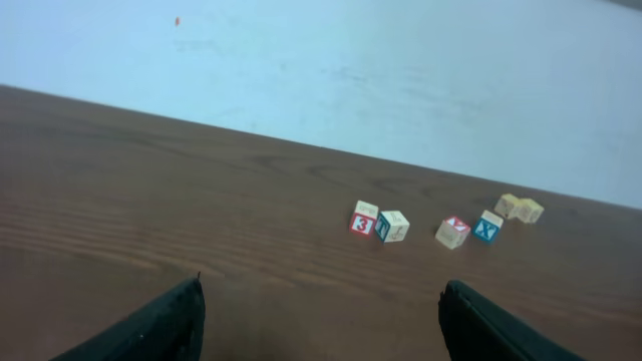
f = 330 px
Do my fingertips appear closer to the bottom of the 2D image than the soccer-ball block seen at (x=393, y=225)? Yes.
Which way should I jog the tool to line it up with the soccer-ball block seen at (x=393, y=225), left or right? Right.
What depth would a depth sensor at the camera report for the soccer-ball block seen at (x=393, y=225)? 40.9 cm.
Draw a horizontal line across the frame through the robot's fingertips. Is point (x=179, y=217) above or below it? Above.
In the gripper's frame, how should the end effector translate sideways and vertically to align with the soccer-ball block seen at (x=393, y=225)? Right: 8.8 cm, down: 15.7 cm.
